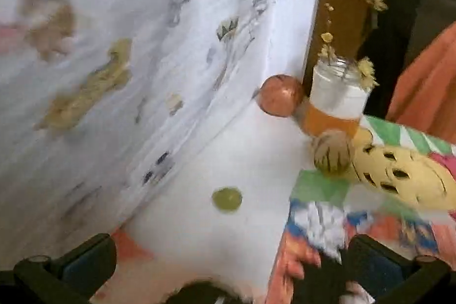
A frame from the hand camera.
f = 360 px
To find the jar in the image after spotting the small green grape near 227,199, should I look left or right?
A) left
B) right

B

Which way does the small green grape near 227,199 slide in the picture if it's pulled toward the striped yellowish round fruit near 332,154, left or right?
A) left
B) right

B

Scanning the photo from top to bottom, which of the jar or the striped yellowish round fruit near 332,154 would you reach last?
A) the striped yellowish round fruit
B) the jar

A

If the photo is trimmed a little at a time from the top, which of the small green grape near 227,199 or the reddish apple-like fruit near 281,95 gets cut off first?
A) the small green grape
B) the reddish apple-like fruit

B

Which of the reddish apple-like fruit near 281,95 or the small green grape near 227,199 would a ball rolled straight from the camera at constant speed hit first, if aimed at each in turn?
A) the reddish apple-like fruit
B) the small green grape

B

